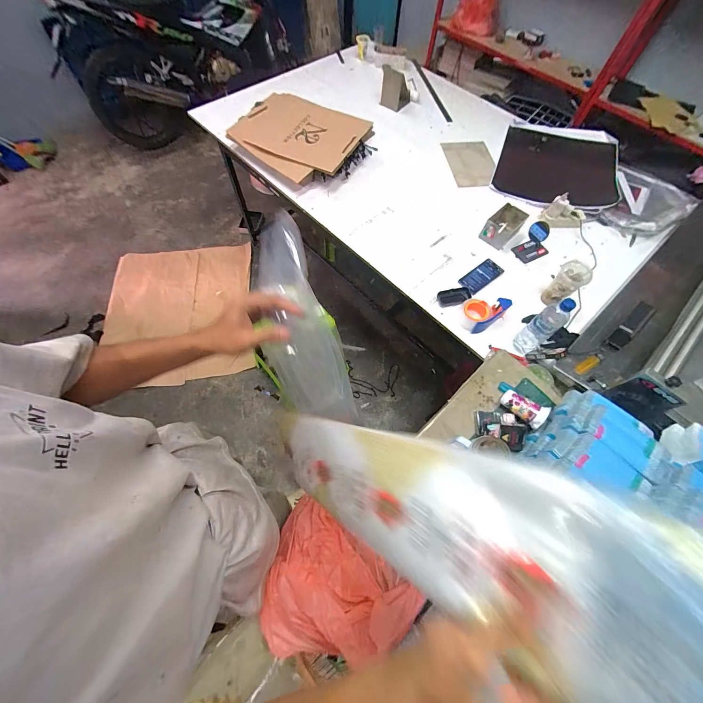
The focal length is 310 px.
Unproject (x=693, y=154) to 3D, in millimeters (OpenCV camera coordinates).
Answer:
(1812, -1046, 1618)

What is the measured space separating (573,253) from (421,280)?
0.586 metres

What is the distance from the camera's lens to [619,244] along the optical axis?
1173mm

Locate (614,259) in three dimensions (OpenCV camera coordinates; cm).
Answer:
(100.2, -34.8, 116.2)

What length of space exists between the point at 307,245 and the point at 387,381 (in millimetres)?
1110

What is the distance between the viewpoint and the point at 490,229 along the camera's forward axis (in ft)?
3.618

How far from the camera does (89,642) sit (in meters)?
0.196

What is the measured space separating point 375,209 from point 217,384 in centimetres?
115.4

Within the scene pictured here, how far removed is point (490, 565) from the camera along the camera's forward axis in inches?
9.96

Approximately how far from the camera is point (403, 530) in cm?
32.1

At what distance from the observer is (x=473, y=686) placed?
0.211m

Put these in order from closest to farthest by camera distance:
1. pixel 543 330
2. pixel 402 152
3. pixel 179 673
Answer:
pixel 179 673, pixel 543 330, pixel 402 152

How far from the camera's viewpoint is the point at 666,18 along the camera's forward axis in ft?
5.086

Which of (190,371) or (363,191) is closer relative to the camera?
(363,191)

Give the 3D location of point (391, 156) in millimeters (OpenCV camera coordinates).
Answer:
(180, -871, 1367)

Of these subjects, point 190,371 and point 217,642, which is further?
point 190,371

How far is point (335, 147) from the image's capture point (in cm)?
121.4

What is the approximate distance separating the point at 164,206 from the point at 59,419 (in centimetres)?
247.7

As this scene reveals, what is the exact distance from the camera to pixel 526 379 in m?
0.805

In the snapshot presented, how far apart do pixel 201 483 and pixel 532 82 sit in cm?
289.5

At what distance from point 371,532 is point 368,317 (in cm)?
150.1

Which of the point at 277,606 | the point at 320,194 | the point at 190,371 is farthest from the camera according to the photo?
the point at 190,371
